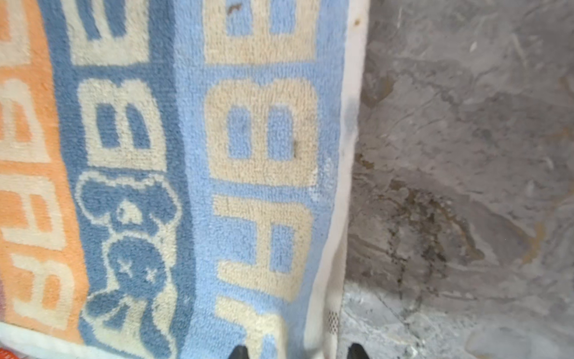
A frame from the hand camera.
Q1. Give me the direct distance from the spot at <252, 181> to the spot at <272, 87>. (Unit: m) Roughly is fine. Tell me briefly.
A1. The estimated distance from the spot at <272, 87> to the spot at <252, 181> is 0.03 m.

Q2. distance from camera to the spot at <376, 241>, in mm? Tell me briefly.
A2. In this image, the depth of the spot at <376, 241> is roughly 111 mm.

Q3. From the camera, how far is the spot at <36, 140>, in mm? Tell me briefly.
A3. Measured from the camera, the spot at <36, 140> is 124 mm away.

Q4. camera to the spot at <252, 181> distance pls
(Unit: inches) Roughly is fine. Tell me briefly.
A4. The camera is separated from the spot at <252, 181> by 4 in.

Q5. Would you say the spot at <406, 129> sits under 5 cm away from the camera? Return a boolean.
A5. False

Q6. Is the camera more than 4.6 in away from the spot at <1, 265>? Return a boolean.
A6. True

